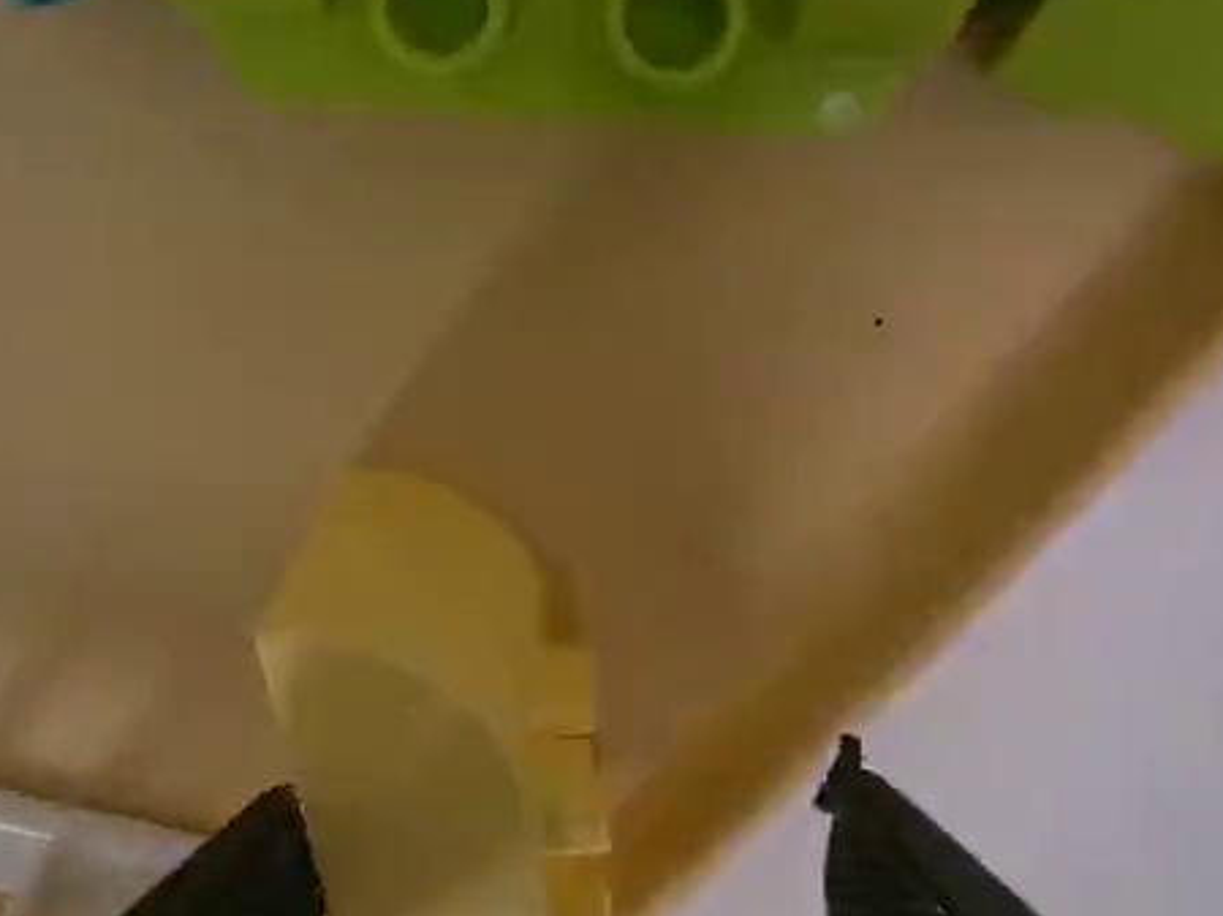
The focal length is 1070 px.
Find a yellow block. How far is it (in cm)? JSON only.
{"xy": [398, 740], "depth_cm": 8.4}
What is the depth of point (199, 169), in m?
0.099
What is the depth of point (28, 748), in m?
0.126
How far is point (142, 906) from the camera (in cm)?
7.0
